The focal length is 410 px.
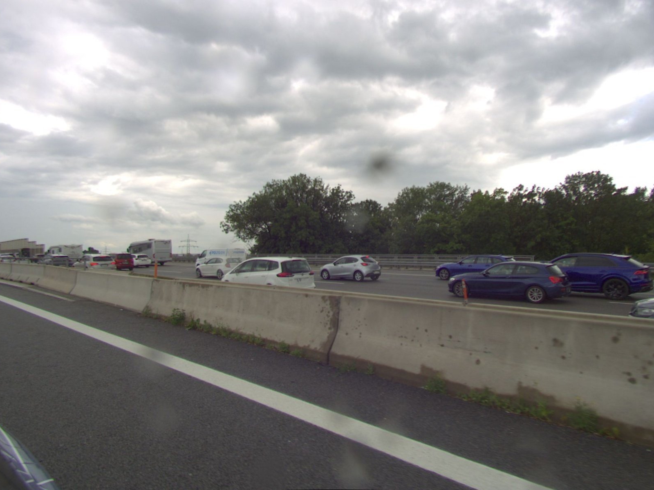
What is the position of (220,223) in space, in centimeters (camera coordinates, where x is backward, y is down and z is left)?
(-7614, -390, 1967)

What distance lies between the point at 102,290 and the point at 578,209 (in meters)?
75.1

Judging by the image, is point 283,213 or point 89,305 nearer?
point 89,305

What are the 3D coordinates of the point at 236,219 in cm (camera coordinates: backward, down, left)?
(-7678, -460, 1692)

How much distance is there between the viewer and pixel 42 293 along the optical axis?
552 inches

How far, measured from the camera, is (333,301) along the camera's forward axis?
10.8 meters

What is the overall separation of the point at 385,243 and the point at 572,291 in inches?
2594

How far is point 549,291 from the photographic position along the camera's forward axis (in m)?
13.5

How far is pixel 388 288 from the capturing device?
63.3ft

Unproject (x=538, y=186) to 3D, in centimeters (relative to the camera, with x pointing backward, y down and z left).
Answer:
(-7065, -995, -3712)

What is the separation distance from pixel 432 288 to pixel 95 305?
13.9 meters

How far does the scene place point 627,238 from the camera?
2834 inches

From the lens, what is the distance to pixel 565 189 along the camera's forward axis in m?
71.9

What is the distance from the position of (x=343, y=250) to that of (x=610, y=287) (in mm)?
64031

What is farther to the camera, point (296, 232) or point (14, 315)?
point (296, 232)

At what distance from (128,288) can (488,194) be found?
243 ft

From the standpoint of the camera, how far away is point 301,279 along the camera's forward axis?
14.4m

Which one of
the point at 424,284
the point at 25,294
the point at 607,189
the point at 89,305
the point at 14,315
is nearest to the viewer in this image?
the point at 14,315

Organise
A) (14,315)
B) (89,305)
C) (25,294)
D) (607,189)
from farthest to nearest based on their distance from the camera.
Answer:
(607,189), (25,294), (89,305), (14,315)

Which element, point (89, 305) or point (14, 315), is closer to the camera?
point (14, 315)

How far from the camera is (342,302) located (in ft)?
34.5

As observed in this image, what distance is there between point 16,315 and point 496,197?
72514 millimetres

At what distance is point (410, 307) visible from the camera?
9.21 meters
